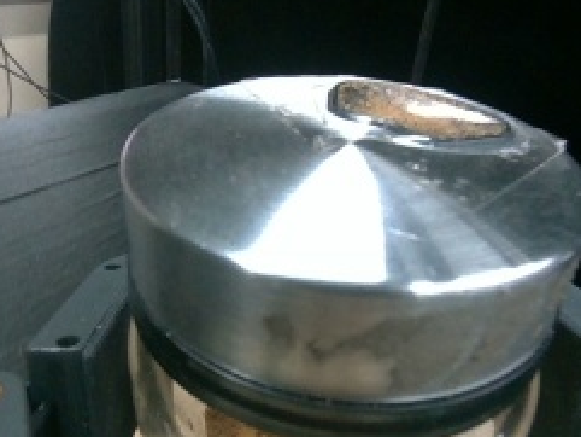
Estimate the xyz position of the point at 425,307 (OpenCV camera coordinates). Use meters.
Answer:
(0.014, 0.009, 0.054)

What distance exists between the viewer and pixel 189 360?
0.064 m

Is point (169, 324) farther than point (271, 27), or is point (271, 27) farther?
point (271, 27)

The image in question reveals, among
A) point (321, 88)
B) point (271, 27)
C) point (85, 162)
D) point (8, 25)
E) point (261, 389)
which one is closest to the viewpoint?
point (261, 389)

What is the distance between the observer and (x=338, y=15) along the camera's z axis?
1168mm

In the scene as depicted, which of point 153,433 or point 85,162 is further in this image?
point 85,162

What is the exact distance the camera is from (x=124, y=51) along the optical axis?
4.654 ft

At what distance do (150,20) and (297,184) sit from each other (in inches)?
56.92

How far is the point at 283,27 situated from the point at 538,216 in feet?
4.170

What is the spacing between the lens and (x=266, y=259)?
2.14 inches

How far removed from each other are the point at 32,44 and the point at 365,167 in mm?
1768

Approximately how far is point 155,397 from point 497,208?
0.052 m

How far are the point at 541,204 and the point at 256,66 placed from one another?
1.320 meters

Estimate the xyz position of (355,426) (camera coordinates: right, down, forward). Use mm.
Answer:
(8, 24, 60)

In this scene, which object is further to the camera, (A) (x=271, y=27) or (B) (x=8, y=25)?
(B) (x=8, y=25)

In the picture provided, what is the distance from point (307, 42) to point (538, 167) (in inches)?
48.06

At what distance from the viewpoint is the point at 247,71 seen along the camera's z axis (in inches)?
52.95

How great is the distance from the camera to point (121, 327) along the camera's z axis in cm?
7.9

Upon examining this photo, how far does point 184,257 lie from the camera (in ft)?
0.190

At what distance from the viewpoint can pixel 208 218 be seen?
6.0 centimetres

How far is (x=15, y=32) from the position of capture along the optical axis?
1.515m

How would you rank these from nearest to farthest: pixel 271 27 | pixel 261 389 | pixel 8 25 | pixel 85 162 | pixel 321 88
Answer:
1. pixel 261 389
2. pixel 321 88
3. pixel 85 162
4. pixel 271 27
5. pixel 8 25

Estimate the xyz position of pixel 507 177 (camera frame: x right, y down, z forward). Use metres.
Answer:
(0.029, -0.005, 0.070)
